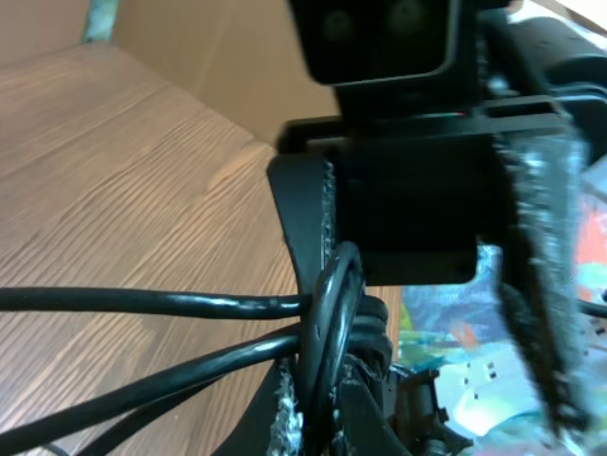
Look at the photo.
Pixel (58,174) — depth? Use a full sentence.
The camera sees pixel (58,174) at a depth of 24in.

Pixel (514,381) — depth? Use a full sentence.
The camera sees pixel (514,381) at a depth of 15in.

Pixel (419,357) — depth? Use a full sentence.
The camera sees pixel (419,357) at a depth of 49in.

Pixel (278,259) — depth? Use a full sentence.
The camera sees pixel (278,259) at a depth of 28in.

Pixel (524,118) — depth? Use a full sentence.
The camera sees pixel (524,118) at a depth of 5in.

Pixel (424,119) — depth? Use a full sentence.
The camera sees pixel (424,119) at a depth of 6in.

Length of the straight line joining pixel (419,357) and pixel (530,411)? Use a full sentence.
In the real scene, pixel (419,357) and pixel (530,411) are separated by 36in, point to point.

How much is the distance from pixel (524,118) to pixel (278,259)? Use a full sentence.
From pixel (524,118) to pixel (278,259) it is 23in.

